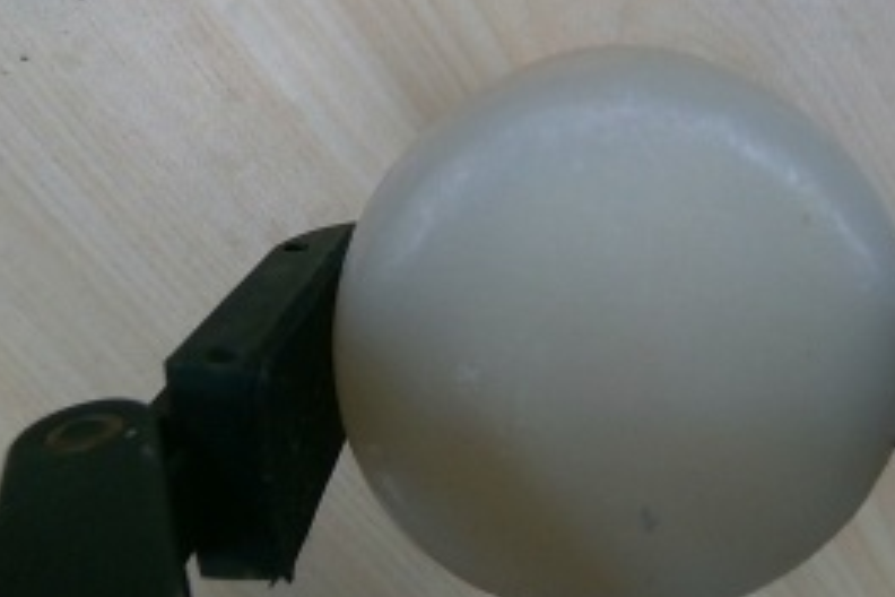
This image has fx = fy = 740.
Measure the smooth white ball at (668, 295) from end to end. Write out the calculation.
Physical size ≈ 6.4 cm
Endpoints: (419, 545), (827, 137)
Apparent size = sqrt((827 - 419)^2 + (545 - 137)^2) = 577 px
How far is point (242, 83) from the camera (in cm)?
14.5
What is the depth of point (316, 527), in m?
0.168
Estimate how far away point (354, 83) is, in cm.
14.6
